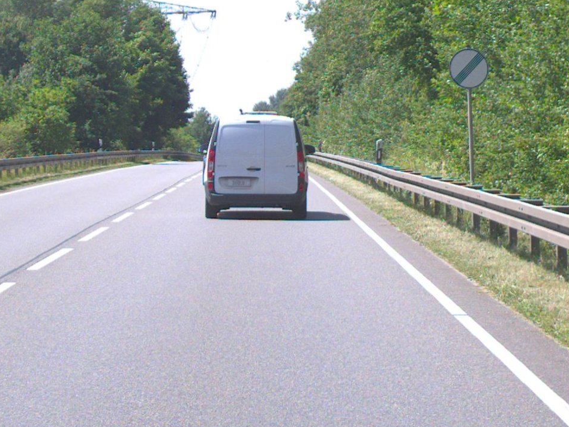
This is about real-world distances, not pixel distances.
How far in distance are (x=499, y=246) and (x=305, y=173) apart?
8.94 meters

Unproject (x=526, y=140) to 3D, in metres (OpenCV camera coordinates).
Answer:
(3.96, -1.19, 33.70)

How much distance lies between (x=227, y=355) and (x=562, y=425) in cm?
351

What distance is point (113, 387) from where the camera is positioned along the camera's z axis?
12013 millimetres

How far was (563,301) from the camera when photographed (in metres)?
17.4

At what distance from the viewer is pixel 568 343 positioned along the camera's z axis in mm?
14701

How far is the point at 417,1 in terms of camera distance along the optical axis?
239ft

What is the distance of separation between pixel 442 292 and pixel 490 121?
22642 millimetres

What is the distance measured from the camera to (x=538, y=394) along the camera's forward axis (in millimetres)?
11875

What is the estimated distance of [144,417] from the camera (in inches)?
423

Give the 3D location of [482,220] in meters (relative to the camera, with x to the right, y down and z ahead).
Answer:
(2.76, 0.09, 28.62)

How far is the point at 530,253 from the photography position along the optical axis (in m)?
23.2

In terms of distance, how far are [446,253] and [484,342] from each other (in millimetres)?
10335

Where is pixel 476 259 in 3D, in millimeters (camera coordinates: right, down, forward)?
(2161, 517, 23155)

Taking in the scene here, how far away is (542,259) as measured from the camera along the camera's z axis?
73.7 feet

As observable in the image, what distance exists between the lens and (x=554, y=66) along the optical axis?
3346 cm
